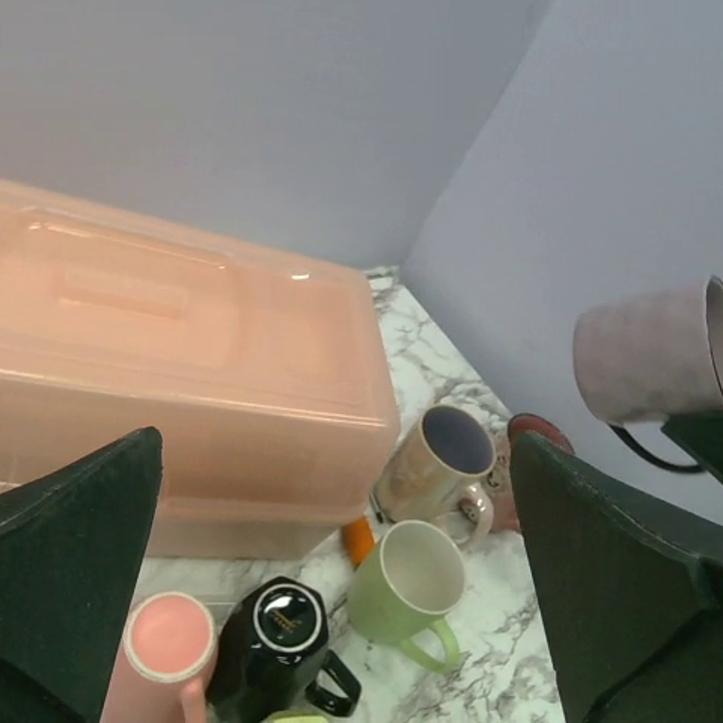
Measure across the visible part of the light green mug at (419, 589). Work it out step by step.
Physical size ≈ 10.1 cm
Edge pixels: (393, 643), (446, 537)
Size in pixels = √((446 - 393)² + (643 - 537)²) = 119 px
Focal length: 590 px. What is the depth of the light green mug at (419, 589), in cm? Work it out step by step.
Depth = focal length · physical size / size in pixels = 590 · 10.1 / 119 = 50.1 cm
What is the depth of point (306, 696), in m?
0.44
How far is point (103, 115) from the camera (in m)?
0.52
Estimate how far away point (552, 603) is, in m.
0.12
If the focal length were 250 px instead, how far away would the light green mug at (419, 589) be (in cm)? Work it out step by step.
Depth = focal length · physical size / size in pixels = 250 · 10.1 / 119 = 21.2 cm
